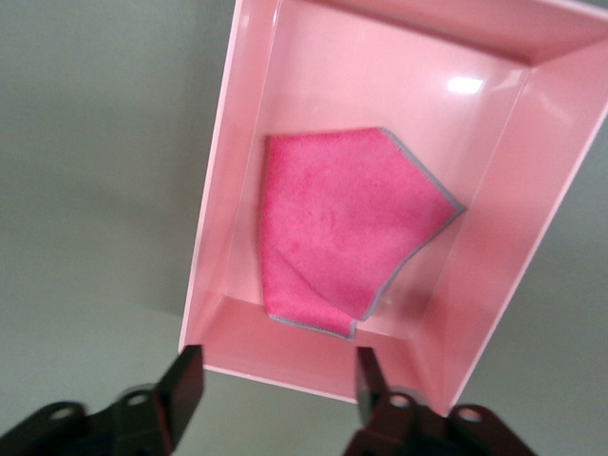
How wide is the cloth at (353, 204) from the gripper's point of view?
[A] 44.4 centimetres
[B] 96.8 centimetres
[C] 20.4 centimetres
[C]
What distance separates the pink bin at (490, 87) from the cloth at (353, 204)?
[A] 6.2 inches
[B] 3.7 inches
[A]
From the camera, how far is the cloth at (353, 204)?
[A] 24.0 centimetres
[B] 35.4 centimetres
[B]
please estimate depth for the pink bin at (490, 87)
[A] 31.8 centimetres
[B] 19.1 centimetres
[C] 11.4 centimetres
[A]
